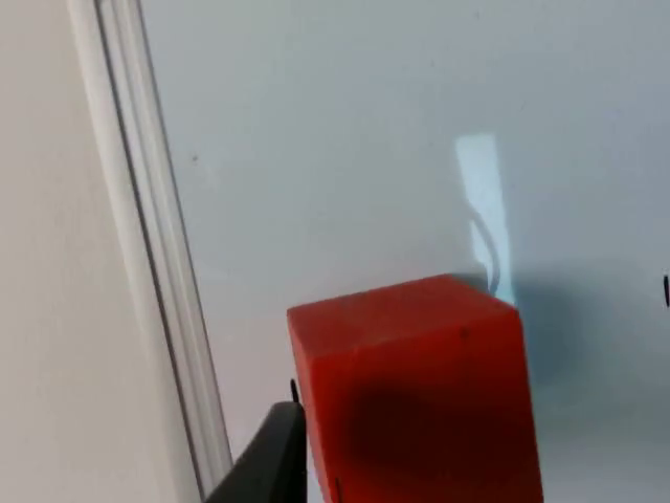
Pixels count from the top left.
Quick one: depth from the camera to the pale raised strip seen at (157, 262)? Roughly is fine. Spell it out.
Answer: Nineteen centimetres
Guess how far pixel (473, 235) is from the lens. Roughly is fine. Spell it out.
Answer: Twenty-one centimetres
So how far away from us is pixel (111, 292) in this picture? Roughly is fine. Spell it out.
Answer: Nineteen centimetres
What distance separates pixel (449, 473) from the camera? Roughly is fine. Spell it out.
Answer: Fifteen centimetres
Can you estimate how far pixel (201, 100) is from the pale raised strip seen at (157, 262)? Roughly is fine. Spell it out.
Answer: Five centimetres
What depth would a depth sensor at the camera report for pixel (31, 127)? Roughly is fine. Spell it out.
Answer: Eighteen centimetres
